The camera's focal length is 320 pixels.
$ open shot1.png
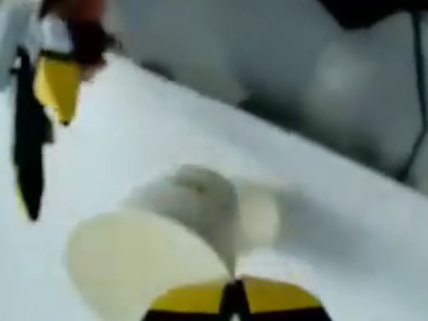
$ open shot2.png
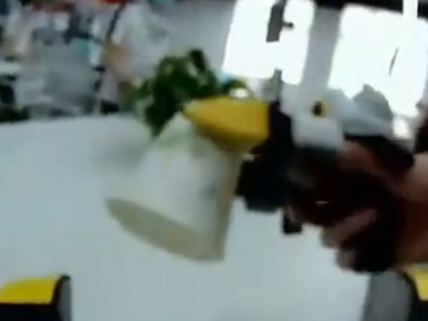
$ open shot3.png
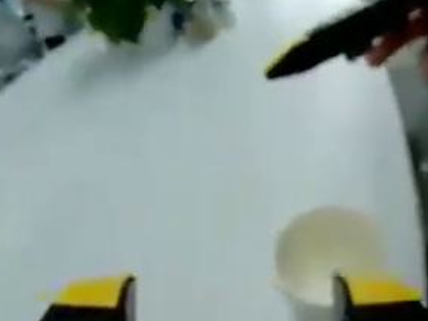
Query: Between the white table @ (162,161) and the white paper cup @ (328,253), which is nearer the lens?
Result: white paper cup
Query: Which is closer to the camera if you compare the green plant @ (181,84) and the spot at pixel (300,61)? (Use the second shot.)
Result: green plant @ (181,84)
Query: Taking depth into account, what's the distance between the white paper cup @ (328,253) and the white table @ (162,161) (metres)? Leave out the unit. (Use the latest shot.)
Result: 0.317
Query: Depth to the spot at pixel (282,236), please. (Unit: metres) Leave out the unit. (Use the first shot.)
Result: 0.358
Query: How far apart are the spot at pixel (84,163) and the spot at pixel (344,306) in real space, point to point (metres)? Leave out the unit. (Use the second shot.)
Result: 0.697
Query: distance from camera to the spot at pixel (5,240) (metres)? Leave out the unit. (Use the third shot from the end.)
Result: 0.538
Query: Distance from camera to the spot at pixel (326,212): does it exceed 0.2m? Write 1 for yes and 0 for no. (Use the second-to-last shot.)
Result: 1
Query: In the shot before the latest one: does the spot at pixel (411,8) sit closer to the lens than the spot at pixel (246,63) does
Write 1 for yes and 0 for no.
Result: 1
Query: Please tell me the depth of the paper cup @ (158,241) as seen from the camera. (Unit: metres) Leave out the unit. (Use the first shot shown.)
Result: 0.115
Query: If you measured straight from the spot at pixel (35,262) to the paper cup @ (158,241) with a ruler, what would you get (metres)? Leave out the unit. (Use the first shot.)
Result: 0.508
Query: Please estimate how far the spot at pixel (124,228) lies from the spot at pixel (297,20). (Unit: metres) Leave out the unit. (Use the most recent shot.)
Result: 0.695
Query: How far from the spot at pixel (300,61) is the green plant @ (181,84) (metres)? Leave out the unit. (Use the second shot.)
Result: 4.771
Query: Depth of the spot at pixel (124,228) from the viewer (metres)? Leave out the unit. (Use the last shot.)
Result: 0.386
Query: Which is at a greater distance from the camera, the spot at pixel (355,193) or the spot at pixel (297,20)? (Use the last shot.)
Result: spot at pixel (297,20)
